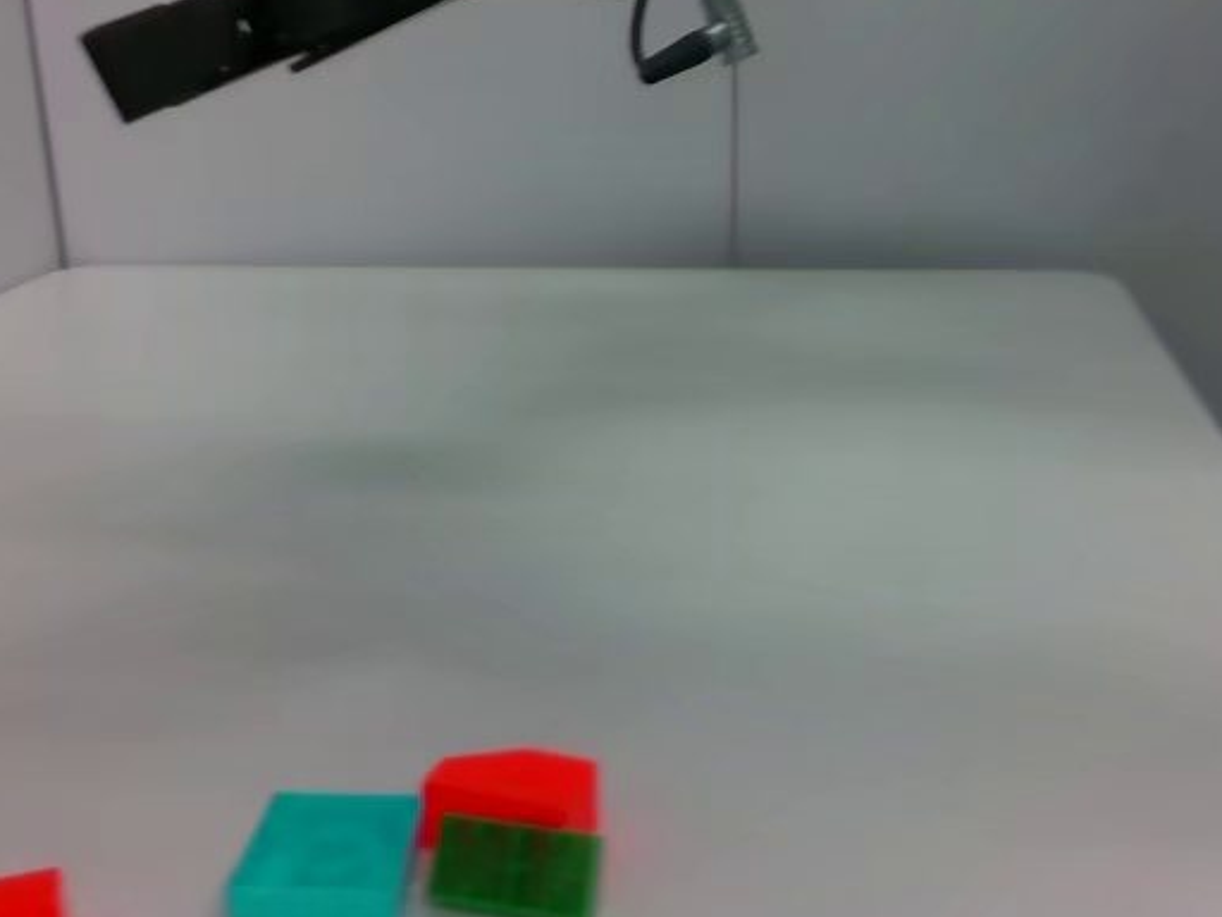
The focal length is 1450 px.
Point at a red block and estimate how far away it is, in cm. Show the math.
Position in the image: (540, 789)
Opposite edges: (424, 802), (598, 787)
Span in pixels = sqrt((598 - 424)^2 + (802 - 787)^2) = 175 px
Real span: about 3.5 cm
Distance = focal length * real span / span in pixels = 1450 * 3.5 / 175 = 29.0 cm
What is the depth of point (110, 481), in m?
0.51
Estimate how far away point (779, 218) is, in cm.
79.6
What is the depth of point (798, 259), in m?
0.80
